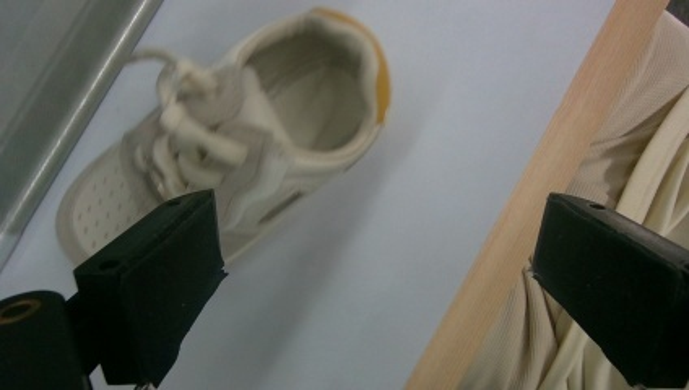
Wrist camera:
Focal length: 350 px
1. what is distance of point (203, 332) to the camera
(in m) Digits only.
0.181
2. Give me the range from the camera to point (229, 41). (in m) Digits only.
0.184
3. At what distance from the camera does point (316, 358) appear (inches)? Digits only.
7.3
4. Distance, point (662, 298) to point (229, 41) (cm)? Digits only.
19.5
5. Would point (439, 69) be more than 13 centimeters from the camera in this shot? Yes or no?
yes
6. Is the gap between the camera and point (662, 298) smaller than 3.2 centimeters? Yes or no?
no
